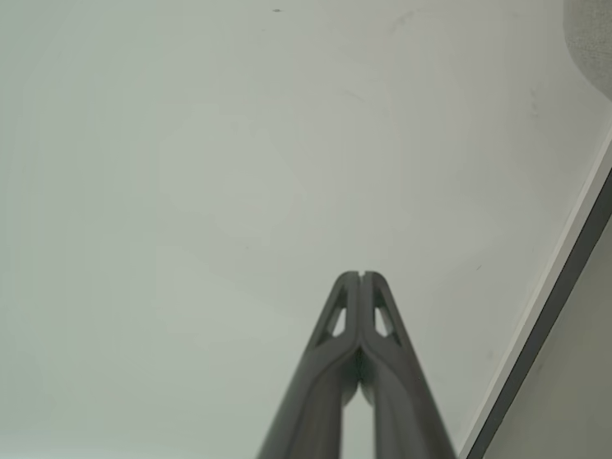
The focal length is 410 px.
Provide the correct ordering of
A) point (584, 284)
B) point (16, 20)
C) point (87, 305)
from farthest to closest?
point (87, 305), point (584, 284), point (16, 20)

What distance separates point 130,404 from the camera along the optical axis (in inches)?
35.11

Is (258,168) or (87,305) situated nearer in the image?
(258,168)

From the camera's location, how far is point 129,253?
2.386ft

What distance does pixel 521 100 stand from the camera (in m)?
0.558

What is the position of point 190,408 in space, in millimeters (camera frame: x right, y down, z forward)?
(-250, 391, 888)

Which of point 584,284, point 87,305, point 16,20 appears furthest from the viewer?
point 87,305

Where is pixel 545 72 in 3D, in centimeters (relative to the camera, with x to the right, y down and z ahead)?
(34.1, -22.6, 53.9)

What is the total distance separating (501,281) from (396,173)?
292mm

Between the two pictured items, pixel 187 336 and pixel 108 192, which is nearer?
pixel 108 192

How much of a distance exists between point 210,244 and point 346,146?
0.283m

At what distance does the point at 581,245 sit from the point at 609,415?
0.939 ft

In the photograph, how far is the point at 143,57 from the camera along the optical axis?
58.8 cm

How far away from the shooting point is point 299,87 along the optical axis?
1.913ft

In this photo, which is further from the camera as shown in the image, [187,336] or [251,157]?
[187,336]

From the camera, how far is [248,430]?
2.984ft

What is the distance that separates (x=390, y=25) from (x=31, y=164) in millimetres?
566

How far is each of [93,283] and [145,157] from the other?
26.7 cm

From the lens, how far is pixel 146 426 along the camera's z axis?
3.021 ft

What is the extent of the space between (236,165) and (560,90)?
1.623ft

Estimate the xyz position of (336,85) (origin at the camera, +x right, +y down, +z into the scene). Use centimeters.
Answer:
(4.4, -20.1, 57.7)

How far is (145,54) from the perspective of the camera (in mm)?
586

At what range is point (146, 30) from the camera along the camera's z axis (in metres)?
0.572
